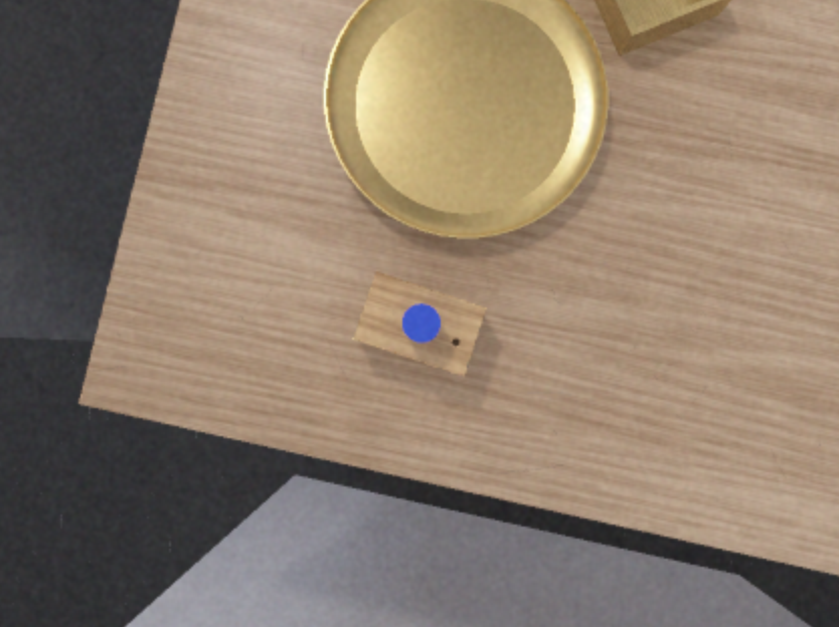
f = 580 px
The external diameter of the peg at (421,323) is 2.3 cm.
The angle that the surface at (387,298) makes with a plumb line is 90 degrees.
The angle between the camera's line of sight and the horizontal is 86 degrees.
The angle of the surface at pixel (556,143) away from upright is 89 degrees.
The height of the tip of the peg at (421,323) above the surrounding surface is 2.3 cm.
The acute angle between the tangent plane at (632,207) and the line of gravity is 90 degrees.
